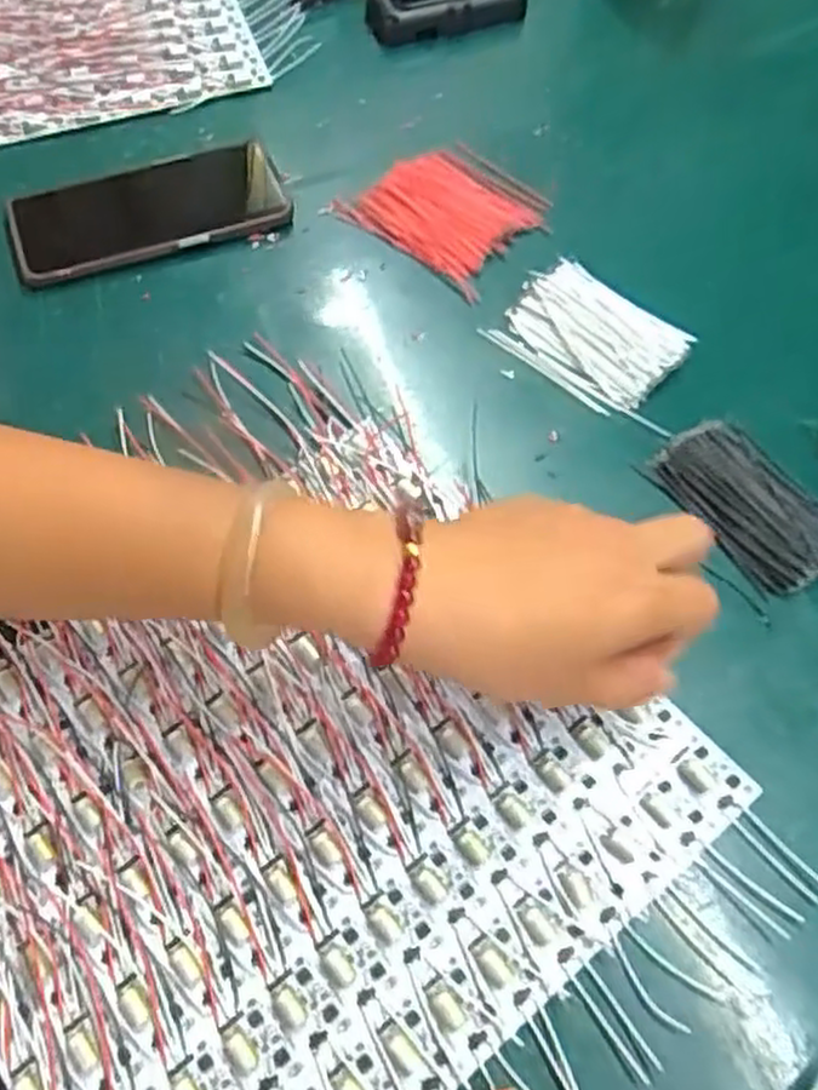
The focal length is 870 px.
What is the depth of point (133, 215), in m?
0.527
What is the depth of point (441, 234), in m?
0.513
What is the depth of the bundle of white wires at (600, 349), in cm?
46.2
